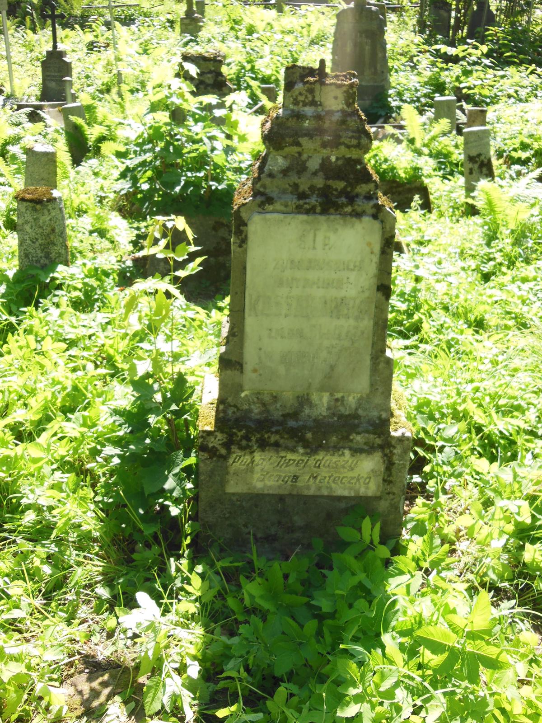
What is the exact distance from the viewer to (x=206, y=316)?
5.52 metres

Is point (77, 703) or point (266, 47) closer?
point (77, 703)

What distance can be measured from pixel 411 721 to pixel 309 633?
0.51m

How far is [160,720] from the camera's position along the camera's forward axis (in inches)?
101

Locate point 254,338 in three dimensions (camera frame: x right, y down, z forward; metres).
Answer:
(-0.07, -0.10, 3.13)

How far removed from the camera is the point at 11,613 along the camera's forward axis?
110 inches

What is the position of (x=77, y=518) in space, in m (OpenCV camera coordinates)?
(-0.91, 0.73, 3.31)

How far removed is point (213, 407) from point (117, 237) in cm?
375

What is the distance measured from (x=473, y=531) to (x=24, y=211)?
421 cm

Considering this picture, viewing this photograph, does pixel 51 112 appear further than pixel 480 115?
Yes

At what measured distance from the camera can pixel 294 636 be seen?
8.96 feet

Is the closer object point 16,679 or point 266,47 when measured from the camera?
point 16,679

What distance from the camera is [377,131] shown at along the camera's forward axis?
10.7 m

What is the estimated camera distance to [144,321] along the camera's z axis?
422 cm

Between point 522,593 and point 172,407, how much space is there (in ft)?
5.89

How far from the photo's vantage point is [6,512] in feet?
11.2

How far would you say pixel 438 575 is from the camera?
3029 millimetres

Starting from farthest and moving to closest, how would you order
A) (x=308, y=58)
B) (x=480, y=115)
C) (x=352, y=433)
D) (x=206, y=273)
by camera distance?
1. (x=308, y=58)
2. (x=480, y=115)
3. (x=206, y=273)
4. (x=352, y=433)

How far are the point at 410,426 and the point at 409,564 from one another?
0.67m

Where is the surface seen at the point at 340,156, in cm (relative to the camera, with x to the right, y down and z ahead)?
(29, -86, 297)

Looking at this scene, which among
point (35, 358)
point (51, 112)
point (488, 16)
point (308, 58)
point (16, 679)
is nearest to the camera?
point (16, 679)

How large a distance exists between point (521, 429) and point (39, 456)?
8.17ft

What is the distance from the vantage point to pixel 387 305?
3.13 meters
